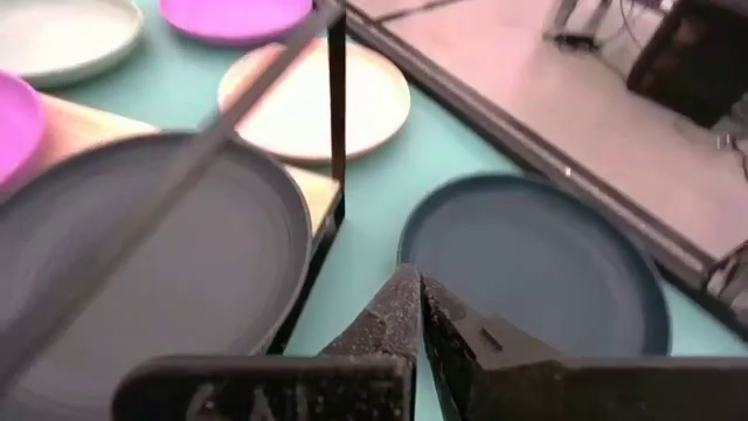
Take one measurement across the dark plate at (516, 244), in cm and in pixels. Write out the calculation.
True size ≈ 19.2 cm
Opposite edges: (419, 204), (669, 321)
Size in pixels = √((669 - 419)² + (321 - 204)²) = 276 px
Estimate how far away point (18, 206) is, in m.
0.228
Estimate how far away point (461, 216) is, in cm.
31.8
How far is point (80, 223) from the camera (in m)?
0.235
